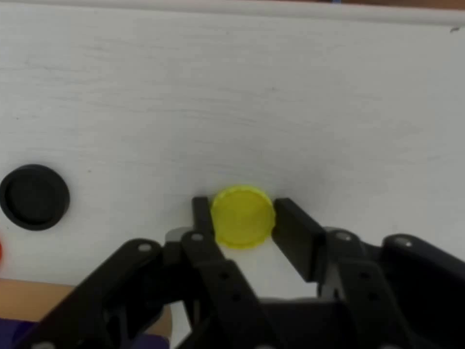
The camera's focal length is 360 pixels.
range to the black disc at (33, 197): 170mm
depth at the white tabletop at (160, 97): 157mm
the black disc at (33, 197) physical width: 32mm
